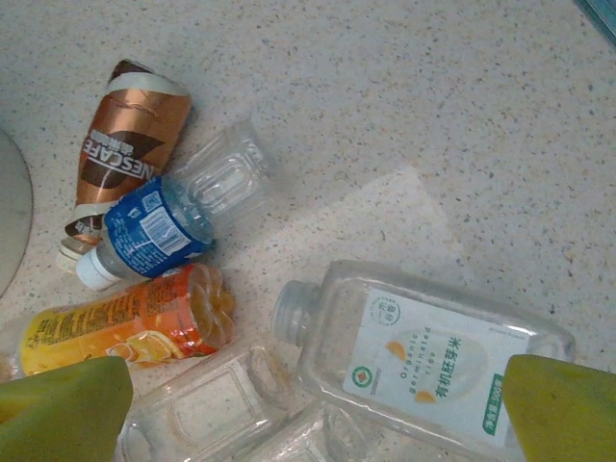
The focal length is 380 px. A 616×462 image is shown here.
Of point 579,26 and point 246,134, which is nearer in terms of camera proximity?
point 246,134

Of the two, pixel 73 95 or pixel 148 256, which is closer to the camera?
pixel 148 256

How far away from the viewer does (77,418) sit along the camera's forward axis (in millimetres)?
73

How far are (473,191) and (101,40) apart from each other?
1.168 feet

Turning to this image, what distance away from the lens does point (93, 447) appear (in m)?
0.079

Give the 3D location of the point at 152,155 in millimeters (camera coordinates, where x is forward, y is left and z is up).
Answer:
(277, 116, 59)

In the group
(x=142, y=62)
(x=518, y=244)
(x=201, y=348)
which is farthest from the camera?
(x=142, y=62)

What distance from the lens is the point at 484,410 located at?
0.195 m

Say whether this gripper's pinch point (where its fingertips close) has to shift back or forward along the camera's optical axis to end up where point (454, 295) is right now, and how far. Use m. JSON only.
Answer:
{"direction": "forward", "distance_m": 0.114}

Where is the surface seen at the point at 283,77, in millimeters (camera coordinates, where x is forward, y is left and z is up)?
(307, 21, 129)

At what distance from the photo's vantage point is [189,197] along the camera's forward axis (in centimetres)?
24.1

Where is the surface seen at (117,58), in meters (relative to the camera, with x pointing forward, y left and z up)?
(0.343, 0.176, 0.163)

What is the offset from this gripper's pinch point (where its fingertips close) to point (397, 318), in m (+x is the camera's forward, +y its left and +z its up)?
(0.118, -0.048, -0.012)

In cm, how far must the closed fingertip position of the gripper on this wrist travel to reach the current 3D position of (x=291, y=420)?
19.1

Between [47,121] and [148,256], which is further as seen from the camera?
[47,121]

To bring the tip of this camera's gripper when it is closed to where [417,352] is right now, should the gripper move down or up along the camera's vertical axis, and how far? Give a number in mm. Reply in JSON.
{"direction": "down", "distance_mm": 30}

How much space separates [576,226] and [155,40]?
37.1 cm

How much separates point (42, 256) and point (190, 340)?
193 millimetres

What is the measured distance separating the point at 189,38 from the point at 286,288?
247 mm

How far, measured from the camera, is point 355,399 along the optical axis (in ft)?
0.683

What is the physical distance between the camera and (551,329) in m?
0.198

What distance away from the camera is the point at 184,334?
225mm

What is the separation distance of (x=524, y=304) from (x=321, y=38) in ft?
0.825

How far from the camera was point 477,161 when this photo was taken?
0.876 feet

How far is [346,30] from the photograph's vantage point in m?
0.303

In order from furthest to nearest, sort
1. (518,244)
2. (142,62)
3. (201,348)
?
(142,62) > (518,244) > (201,348)

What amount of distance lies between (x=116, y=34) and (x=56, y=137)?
11.1cm
